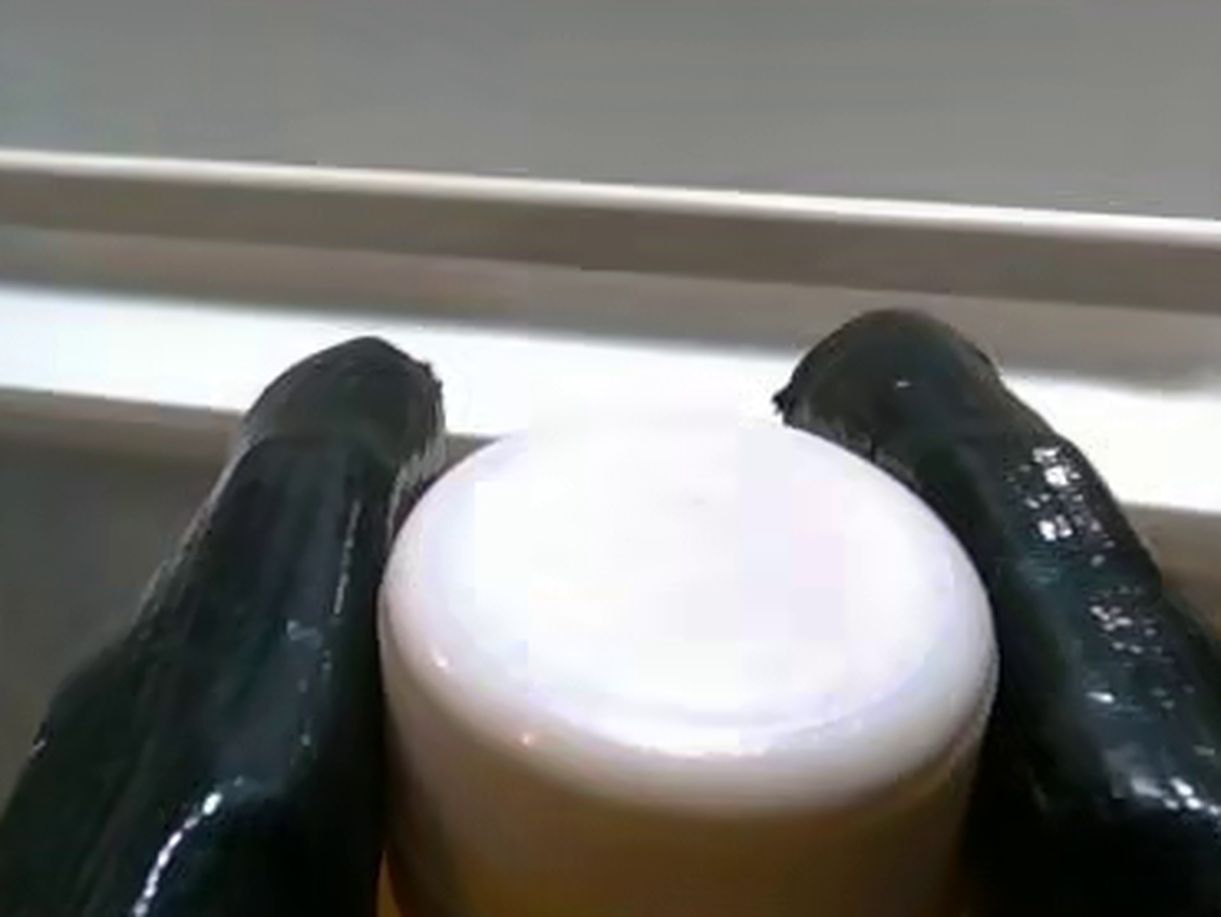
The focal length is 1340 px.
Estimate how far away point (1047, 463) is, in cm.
7.4
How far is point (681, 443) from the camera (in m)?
0.074
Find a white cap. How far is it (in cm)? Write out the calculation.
Pixel: (694, 661)
Edges: (394, 748), (975, 748)
Apparent size = 975 - 394 = 581 px
Real size ~ 2.6 cm
Distance from the camera = focal length * real size / apparent size = 1340 * 2.6 / 581 = 6.0 cm
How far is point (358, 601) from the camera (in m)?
0.067
